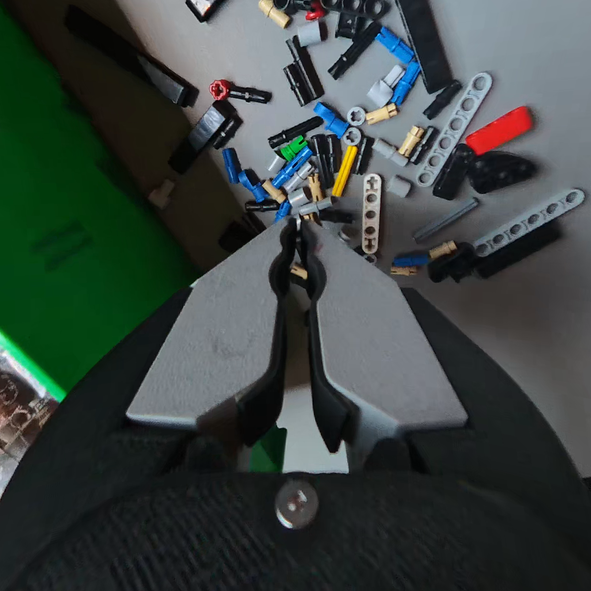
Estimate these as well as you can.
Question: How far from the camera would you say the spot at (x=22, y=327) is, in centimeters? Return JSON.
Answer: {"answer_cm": 9.8}

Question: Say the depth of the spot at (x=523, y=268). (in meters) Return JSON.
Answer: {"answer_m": 0.170}

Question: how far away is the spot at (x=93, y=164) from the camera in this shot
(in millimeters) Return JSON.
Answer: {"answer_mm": 147}

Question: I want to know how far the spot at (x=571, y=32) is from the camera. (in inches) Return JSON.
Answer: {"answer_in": 4.6}

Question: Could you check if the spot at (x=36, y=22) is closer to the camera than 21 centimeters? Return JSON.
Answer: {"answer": true}

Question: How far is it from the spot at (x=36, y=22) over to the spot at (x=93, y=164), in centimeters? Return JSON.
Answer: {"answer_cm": 6.3}

